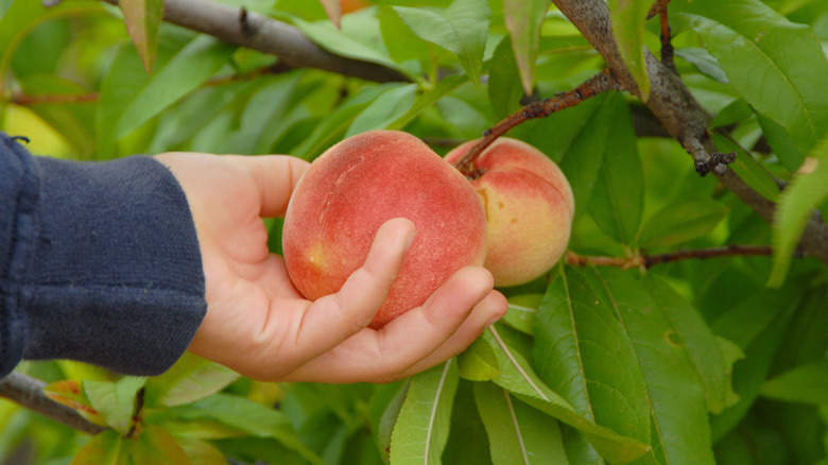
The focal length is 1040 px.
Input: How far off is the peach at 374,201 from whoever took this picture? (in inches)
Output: about 13.0 inches
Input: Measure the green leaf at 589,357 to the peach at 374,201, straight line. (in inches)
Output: about 3.9 inches
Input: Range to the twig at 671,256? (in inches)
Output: about 17.6 inches
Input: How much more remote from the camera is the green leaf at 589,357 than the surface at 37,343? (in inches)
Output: about 2.1 inches
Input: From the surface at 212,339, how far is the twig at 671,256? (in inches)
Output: about 8.2 inches
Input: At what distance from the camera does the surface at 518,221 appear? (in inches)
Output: about 14.2 inches
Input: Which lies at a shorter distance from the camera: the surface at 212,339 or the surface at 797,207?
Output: the surface at 797,207
